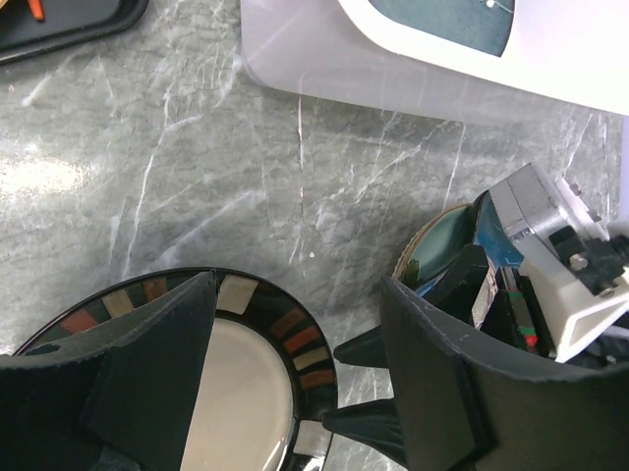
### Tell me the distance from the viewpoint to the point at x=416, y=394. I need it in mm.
98 mm.

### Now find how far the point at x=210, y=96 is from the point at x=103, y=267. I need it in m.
0.147 m.

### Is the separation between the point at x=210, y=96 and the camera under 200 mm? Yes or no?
No.

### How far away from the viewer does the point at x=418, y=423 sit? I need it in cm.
9.6 cm.

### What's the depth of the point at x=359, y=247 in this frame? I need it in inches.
14.6 in.

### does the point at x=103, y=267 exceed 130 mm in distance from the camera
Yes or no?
Yes.

